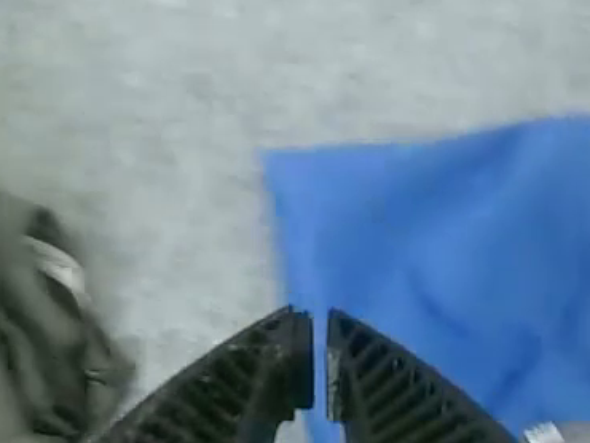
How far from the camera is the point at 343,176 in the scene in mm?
310

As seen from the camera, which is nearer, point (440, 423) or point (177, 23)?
point (440, 423)

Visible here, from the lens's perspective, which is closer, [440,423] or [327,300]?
[440,423]

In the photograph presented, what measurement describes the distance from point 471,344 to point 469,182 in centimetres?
7.2

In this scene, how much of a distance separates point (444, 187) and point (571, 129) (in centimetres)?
7.1

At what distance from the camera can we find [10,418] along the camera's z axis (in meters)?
0.253

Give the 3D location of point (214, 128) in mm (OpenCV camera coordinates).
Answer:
(-34, -40, 317)

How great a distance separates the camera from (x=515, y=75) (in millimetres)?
348

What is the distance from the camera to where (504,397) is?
29.9 centimetres

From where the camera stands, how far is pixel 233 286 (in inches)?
12.17

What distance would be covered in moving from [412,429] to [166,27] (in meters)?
0.256

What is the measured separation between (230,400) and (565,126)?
0.883ft

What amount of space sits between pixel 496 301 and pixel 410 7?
0.475 ft

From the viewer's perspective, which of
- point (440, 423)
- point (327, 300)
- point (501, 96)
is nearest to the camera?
point (440, 423)

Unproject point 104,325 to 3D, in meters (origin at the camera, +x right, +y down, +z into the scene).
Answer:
(-0.076, 0.042, 0.298)

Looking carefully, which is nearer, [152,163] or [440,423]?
[440,423]

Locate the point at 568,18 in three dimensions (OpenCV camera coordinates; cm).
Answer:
(13.8, -10.2, 35.7)

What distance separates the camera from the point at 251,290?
31.0 cm

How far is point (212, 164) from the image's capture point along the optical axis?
314 millimetres

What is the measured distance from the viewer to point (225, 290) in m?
0.308

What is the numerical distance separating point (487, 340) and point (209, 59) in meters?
0.170

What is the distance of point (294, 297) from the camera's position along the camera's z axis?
300 mm

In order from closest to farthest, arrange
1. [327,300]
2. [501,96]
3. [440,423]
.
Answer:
[440,423], [327,300], [501,96]
